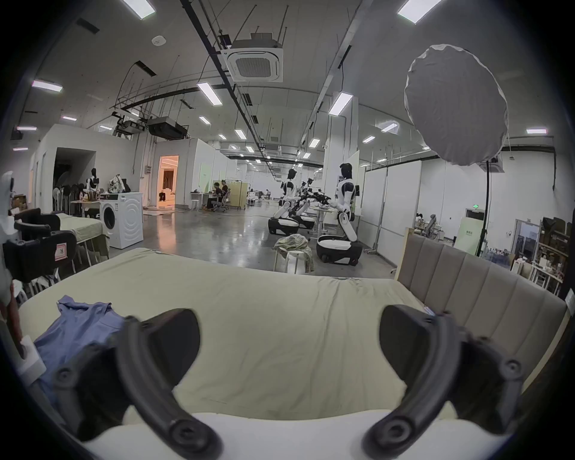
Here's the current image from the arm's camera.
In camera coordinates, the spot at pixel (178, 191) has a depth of 6.2 m.
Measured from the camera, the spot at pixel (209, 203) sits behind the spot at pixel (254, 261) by 4.2 m.
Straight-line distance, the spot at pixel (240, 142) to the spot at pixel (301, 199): 6.1 m.
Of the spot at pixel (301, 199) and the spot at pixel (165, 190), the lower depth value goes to the spot at pixel (301, 199).
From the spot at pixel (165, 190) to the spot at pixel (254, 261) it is 6.9 m.
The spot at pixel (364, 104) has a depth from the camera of 5.3 m.
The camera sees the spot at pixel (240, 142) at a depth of 7.8 m.
